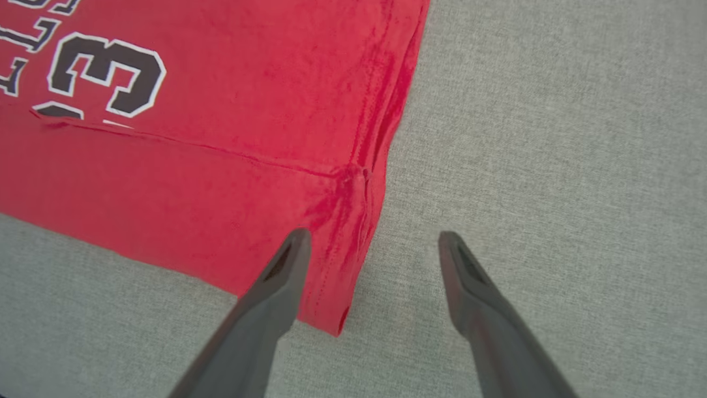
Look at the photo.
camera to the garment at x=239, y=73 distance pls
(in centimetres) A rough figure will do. 19
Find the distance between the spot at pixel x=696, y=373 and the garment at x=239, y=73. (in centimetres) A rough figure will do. 31
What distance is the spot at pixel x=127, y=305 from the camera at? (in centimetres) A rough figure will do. 19
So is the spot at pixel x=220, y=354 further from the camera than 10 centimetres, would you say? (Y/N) N
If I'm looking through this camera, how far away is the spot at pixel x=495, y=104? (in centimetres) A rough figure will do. 18
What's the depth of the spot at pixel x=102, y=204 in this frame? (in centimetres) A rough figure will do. 19
